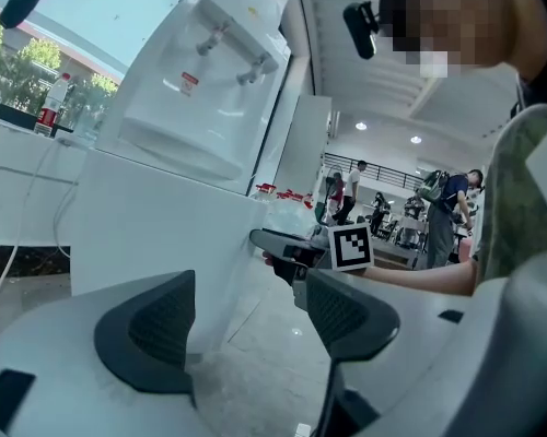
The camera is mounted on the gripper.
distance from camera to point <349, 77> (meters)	2.16
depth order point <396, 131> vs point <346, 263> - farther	point <396, 131>
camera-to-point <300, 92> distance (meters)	1.78
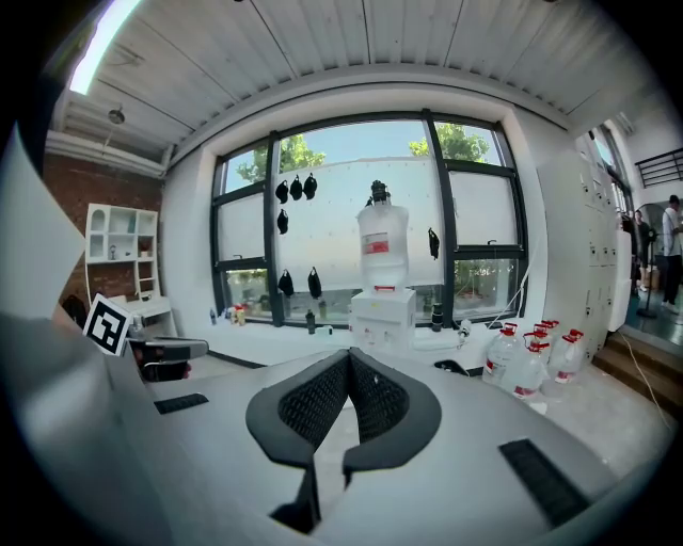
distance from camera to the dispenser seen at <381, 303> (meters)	0.76
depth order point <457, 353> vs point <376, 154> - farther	point <376, 154>
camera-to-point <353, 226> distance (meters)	1.45
